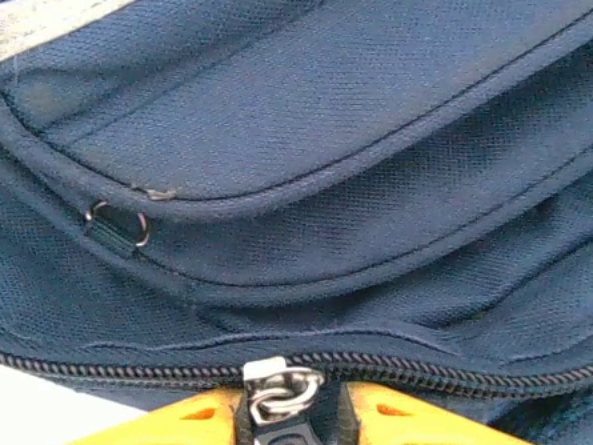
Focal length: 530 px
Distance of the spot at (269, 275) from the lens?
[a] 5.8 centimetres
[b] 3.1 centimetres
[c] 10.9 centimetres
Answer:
c
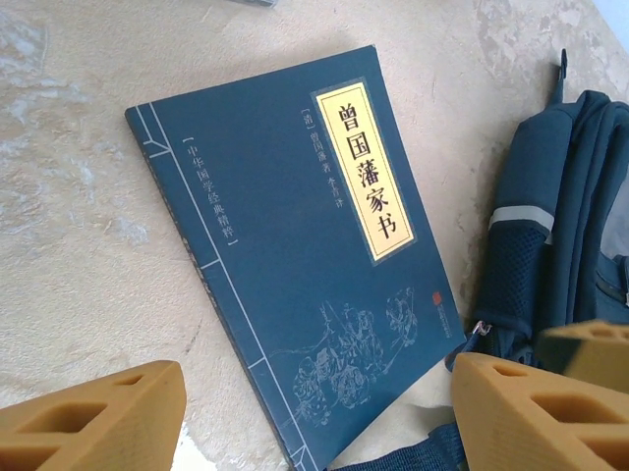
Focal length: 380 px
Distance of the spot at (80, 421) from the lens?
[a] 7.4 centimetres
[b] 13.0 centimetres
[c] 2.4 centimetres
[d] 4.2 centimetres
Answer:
a
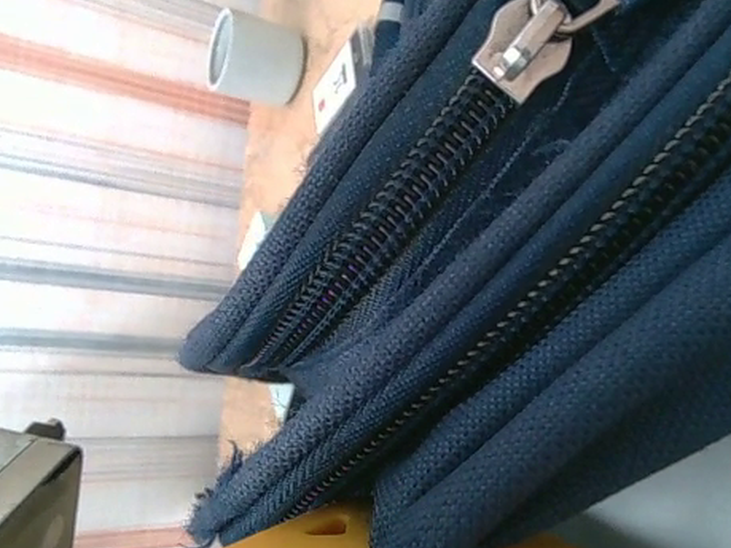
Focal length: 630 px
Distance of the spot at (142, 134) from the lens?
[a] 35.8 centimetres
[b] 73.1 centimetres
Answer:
b
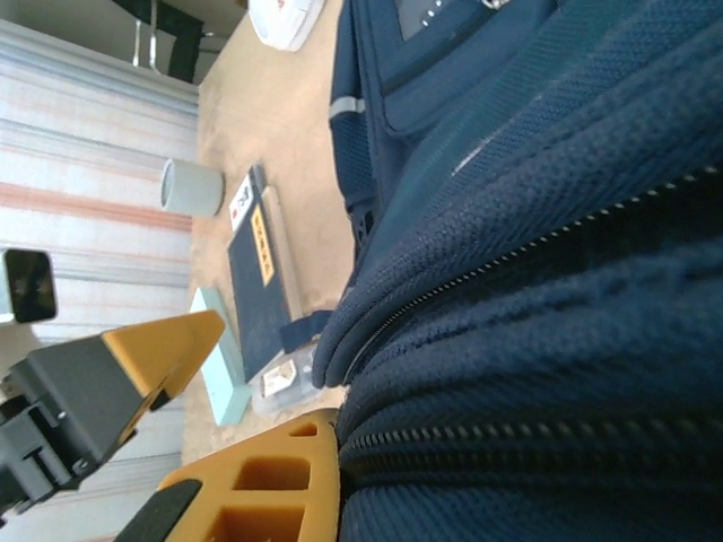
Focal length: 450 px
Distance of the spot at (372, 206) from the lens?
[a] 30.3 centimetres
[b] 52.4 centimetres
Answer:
a
